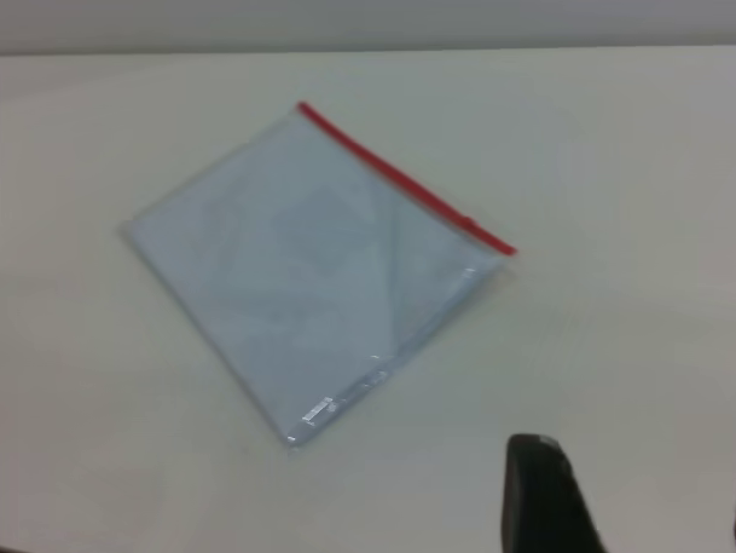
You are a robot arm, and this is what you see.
Tell me the distance from the camera to point [366, 138]. (Unit: inches)
Answer:
28.2 inches
Order point [645, 98] and point [488, 518] by distance to the camera: which is closest?
Answer:
point [488, 518]
Say the depth of the bag seen at [303, 260]. (Unit: inches)
Answer:
25.4 inches
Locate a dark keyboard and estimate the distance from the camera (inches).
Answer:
I can't spot any dark keyboard.
